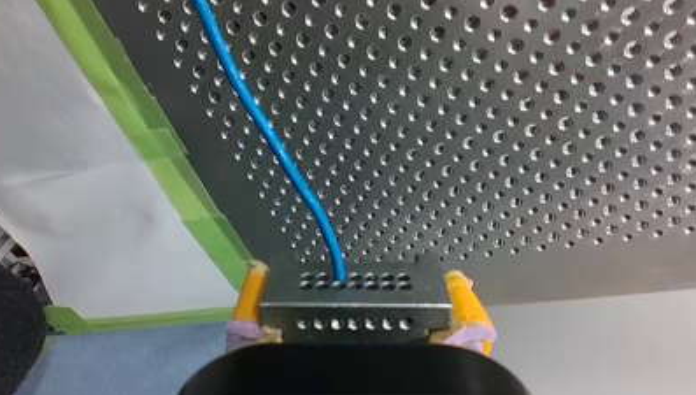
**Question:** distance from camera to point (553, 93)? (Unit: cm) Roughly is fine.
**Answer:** 32 cm.

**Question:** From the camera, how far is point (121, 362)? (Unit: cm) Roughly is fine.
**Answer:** 70 cm.

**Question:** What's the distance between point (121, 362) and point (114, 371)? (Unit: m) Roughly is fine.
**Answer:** 0.02 m.

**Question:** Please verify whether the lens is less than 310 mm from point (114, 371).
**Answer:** No.

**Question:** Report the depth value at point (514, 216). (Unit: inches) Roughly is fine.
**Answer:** 15 in.

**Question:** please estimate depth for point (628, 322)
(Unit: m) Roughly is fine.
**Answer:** 0.65 m.

